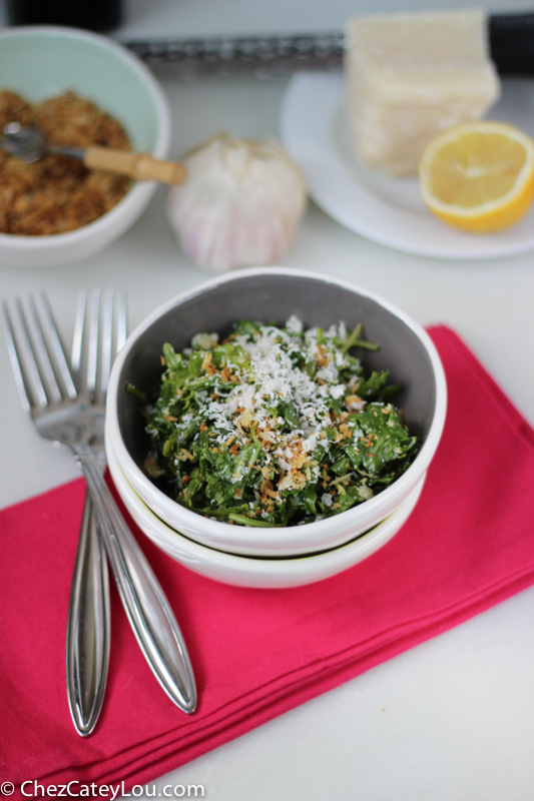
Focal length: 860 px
Need depth of the gray interior bowl seen at 279,307 from the camera.
a. 32.4cm b. 70.7cm c. 14.8cm d. 6.8cm

a

For the fork seen at 89,539 and pixel 379,256, which is farther from the camera?
a. the fork seen at 89,539 b. pixel 379,256

b

How far away does the kale salad sit from the point where this was shot?
a. 2.7cm b. 5.9cm c. 28.1cm d. 12.9cm

c

Can you measure the gray interior bowl seen at 279,307 to the wedge of parmesan cheese seen at 415,82?
a. 34.7cm b. 8.3cm c. 4.0cm d. 16.9cm

d

Under 30cm from the camera, the wedge of parmesan cheese?
a. Yes b. No

b

For this image, is pixel 312,634 less than 10cm away from the camera?
a. No b. Yes

a

please estimate depth for pixel 438,550
a. 30.7cm b. 17.1cm

a

